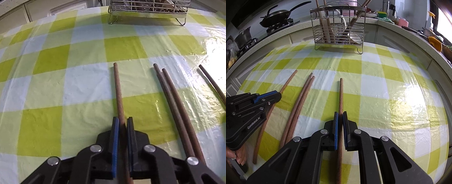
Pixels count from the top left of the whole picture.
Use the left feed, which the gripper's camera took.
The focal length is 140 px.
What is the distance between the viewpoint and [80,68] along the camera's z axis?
180 millimetres

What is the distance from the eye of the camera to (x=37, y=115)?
0.469ft

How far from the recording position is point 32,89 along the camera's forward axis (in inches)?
6.47

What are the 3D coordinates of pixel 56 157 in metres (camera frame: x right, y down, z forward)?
(-0.035, 0.039, 0.072)

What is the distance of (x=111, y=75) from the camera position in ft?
0.557

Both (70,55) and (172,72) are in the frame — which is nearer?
(172,72)

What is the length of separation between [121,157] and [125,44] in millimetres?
161

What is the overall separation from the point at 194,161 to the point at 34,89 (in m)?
0.187

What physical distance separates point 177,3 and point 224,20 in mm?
252

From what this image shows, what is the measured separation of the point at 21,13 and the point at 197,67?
1.563 ft

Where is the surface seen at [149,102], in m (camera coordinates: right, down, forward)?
(0.039, 0.012, 0.145)

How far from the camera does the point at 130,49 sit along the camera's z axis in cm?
19.8

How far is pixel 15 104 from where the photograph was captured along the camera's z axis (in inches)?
5.98

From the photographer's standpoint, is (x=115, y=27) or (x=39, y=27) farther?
(x=39, y=27)

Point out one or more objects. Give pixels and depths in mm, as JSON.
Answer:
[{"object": "green-and-white checked tablecloth", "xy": [44, 98], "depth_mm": 156}]

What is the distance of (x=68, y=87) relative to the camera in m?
0.162

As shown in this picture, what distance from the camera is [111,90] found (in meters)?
0.157

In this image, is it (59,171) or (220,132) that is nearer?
(59,171)
